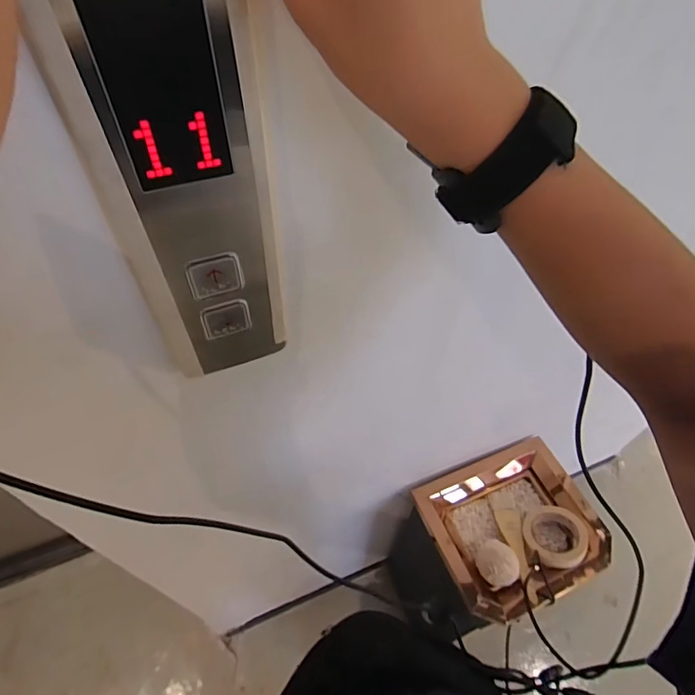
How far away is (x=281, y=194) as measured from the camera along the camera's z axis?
296mm

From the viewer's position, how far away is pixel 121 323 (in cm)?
32.6

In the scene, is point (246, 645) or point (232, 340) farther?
point (246, 645)

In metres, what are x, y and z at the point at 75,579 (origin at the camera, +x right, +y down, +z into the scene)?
(-0.788, 0.673, 1.344)

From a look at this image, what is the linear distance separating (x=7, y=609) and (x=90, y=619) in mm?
230

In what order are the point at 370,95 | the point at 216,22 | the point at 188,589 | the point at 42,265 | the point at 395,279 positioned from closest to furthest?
the point at 370,95 < the point at 216,22 < the point at 42,265 < the point at 395,279 < the point at 188,589

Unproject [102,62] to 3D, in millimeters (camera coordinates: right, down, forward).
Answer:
(-106, -123, 200)

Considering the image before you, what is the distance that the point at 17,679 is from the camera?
1.21 metres

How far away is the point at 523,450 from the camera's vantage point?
1030 mm

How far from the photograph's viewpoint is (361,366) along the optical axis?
0.52 m

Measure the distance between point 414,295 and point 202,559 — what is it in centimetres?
115.1

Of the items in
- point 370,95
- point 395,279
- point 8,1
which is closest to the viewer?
point 8,1

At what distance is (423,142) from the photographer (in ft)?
0.63

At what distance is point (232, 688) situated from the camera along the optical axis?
49.74 inches

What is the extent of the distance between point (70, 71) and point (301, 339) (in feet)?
0.84

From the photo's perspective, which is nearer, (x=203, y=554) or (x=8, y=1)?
(x=8, y=1)

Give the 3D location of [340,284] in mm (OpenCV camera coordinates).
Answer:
(-6, -54, 394)

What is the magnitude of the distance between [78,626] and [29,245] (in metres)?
1.44

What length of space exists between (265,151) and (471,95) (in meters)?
0.13

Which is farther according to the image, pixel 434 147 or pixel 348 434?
pixel 348 434

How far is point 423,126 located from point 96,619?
1.57 m

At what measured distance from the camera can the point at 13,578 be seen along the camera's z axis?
4.355 ft

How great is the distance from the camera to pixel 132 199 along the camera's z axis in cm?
24.9
